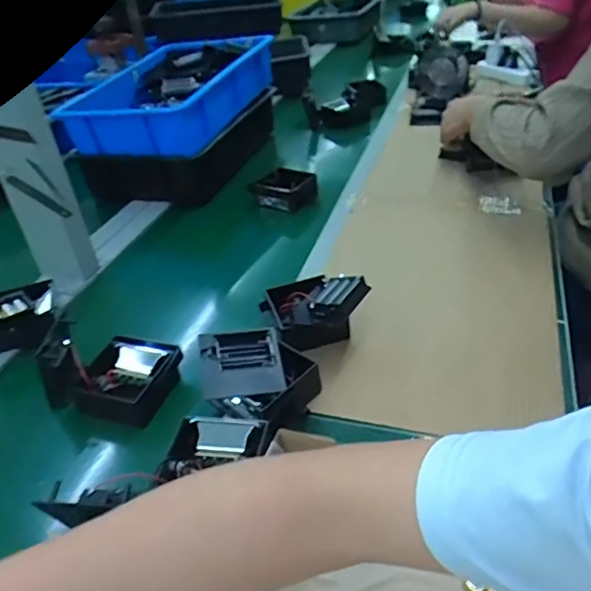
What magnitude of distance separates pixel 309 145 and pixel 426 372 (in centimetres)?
73.0

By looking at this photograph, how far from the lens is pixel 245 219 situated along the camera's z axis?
102.0 cm

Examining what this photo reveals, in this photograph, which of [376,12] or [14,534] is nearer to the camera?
[14,534]

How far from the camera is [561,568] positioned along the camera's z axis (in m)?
0.24

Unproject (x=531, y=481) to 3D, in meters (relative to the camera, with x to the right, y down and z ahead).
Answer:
(0.103, 0.081, 0.243)

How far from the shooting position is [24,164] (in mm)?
740

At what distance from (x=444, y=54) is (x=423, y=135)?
0.33 m

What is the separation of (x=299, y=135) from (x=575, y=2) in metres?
0.65

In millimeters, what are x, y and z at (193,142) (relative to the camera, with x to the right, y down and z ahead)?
(-177, -265, 968)

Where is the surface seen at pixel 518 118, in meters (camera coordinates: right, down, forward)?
(0.304, -0.241, 0.757)

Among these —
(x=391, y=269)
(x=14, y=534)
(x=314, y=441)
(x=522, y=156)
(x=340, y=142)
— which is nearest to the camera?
(x=314, y=441)

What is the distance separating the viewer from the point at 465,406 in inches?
30.50

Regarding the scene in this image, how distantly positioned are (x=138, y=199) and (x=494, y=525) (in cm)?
94.3

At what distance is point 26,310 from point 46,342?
12.6 centimetres

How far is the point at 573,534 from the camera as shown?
22.8 centimetres

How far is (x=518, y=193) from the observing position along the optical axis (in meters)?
0.89

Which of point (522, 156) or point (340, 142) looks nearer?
point (522, 156)

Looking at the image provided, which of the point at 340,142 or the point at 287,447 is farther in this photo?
the point at 340,142

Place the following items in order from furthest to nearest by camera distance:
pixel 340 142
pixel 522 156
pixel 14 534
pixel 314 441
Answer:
pixel 340 142
pixel 522 156
pixel 14 534
pixel 314 441

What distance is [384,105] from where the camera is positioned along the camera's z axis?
1403 millimetres

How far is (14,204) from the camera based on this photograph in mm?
785

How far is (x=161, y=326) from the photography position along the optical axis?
114.3 centimetres

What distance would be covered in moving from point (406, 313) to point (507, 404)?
7.36 inches
